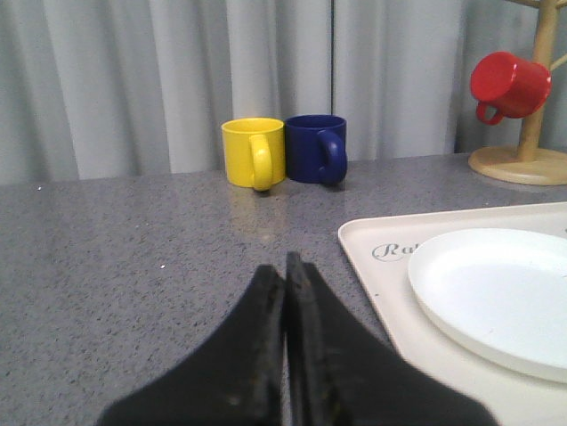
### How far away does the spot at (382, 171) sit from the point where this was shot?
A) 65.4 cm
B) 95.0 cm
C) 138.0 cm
A

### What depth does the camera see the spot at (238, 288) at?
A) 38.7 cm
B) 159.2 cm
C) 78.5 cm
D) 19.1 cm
A

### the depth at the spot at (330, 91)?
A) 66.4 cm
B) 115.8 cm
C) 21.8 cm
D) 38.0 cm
A

